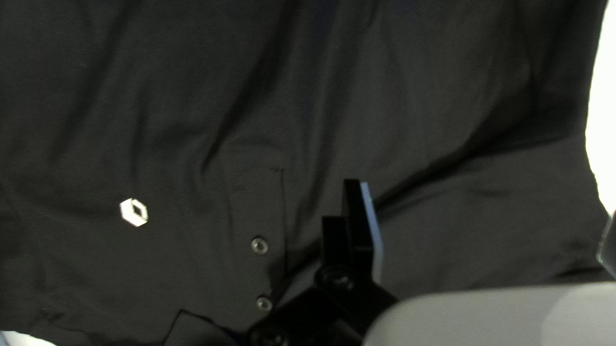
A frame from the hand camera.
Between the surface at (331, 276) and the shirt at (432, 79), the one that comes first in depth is the surface at (331, 276).
